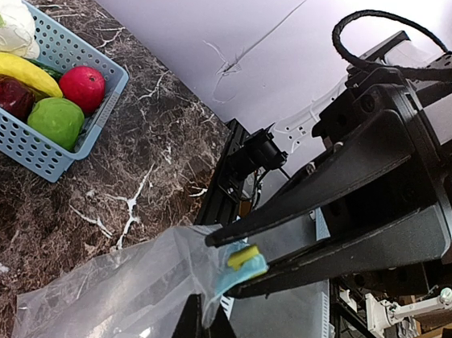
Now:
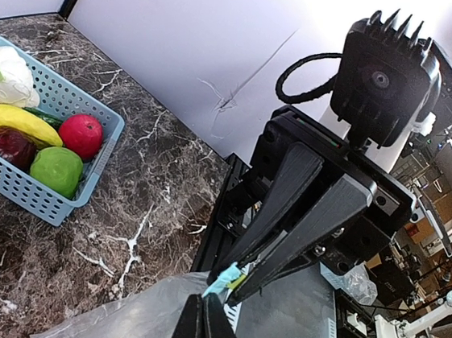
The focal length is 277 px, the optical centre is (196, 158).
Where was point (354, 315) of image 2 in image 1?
[347, 291]
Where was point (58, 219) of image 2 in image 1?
[55, 174]
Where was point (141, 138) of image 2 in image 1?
[143, 96]
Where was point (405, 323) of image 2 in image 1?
[396, 306]
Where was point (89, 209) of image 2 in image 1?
[88, 166]
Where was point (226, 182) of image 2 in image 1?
[227, 146]
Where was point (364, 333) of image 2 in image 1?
[355, 310]
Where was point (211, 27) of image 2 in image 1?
out of view
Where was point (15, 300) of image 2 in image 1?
[7, 262]
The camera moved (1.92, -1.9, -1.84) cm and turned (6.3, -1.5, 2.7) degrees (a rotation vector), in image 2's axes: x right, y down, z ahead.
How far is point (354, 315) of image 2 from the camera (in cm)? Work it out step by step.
In image 1: (347, 291)
Lens distortion: too large to triangulate
Estimated depth ≈ 68.6 cm
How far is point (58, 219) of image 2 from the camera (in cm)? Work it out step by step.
In image 1: (55, 174)
Lens distortion: too large to triangulate
Estimated depth ≈ 32.7 cm
